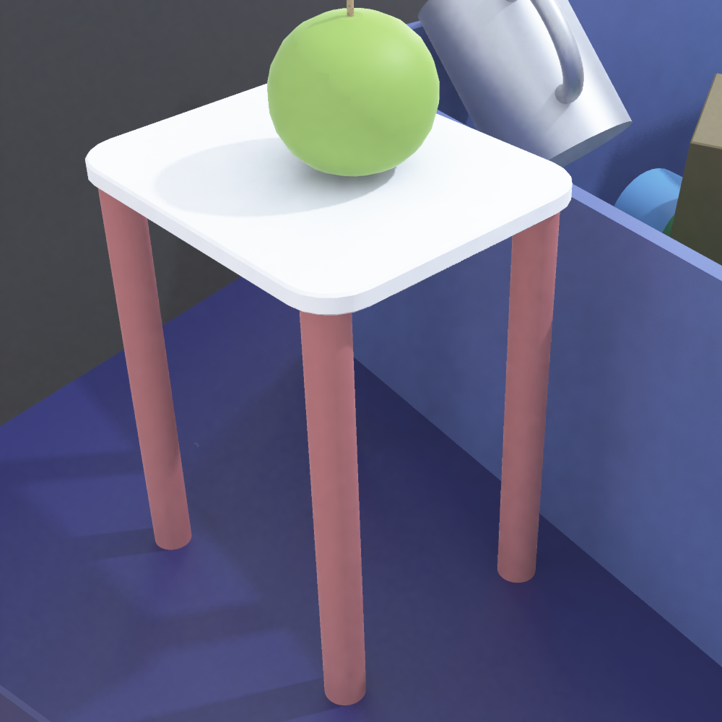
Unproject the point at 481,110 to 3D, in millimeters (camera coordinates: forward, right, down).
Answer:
(637, 60, -125)

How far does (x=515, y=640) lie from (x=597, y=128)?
0.817ft

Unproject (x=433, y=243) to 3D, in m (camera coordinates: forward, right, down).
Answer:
(0.422, 0.024, -0.039)

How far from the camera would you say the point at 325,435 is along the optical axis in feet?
1.422

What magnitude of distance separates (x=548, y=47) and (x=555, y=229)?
0.603 feet

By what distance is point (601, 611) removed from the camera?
0.550 meters

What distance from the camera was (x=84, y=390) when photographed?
69.5 centimetres

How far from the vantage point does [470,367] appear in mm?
611

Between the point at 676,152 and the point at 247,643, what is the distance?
18.03 inches

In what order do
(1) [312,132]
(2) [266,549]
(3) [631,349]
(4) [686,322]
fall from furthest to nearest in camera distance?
(2) [266,549] > (3) [631,349] > (4) [686,322] > (1) [312,132]

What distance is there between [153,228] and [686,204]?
0.464 m

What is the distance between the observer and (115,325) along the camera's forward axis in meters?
0.973

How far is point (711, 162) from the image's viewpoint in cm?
62.0

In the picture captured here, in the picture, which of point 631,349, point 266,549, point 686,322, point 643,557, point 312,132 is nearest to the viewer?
point 312,132

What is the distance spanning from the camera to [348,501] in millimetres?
452

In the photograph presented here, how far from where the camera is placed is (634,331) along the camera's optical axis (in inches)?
19.57

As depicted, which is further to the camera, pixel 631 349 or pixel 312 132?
pixel 631 349

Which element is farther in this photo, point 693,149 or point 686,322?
point 693,149

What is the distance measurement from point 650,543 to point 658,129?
1.166 ft

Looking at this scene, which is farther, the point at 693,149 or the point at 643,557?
the point at 693,149

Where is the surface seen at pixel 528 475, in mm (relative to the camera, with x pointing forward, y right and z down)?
(530, 70, 48)

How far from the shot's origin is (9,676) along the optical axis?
52.9cm

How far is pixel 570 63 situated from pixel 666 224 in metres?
0.169
